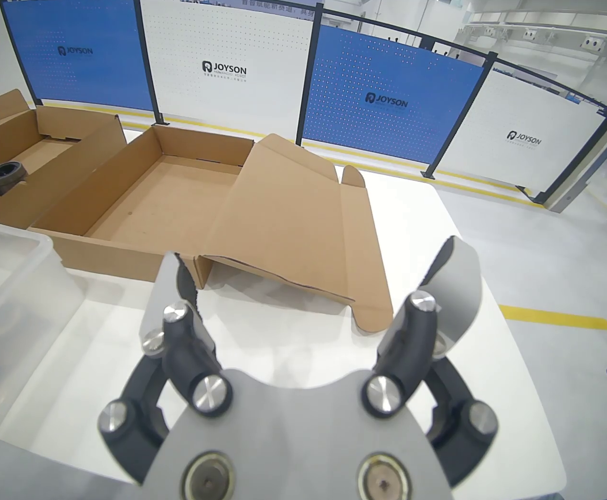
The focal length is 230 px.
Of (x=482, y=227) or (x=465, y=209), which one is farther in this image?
(x=465, y=209)

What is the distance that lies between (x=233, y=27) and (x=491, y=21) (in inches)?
110.83

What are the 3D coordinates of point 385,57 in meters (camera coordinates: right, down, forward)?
(0.680, -1.593, 1.764)

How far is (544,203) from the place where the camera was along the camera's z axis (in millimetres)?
2434

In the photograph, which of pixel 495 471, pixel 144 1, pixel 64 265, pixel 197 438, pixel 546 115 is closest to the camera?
pixel 197 438

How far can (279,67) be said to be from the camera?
189.8 centimetres

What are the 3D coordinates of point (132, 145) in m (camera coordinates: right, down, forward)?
(-0.315, -0.193, 0.397)

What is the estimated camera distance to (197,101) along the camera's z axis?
215.9cm

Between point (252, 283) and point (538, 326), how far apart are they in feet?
6.04

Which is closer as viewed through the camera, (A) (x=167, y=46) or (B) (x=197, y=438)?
(B) (x=197, y=438)

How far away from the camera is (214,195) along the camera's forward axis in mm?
425

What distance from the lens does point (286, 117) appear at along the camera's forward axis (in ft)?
7.26

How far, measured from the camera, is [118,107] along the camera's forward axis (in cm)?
220.7

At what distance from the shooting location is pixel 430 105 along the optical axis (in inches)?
78.21

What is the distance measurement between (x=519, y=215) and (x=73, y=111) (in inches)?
123.51

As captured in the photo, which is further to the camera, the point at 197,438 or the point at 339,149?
the point at 339,149

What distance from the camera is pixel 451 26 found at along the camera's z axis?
217.6 centimetres

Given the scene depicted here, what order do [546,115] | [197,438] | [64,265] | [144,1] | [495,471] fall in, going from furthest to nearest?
[546,115] → [144,1] → [64,265] → [495,471] → [197,438]

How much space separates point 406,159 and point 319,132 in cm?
98.6

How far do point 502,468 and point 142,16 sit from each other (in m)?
3.05

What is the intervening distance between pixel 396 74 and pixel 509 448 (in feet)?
7.95

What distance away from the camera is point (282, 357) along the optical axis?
26.6cm

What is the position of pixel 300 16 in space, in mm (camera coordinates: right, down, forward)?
(-21, -1896, 1689)
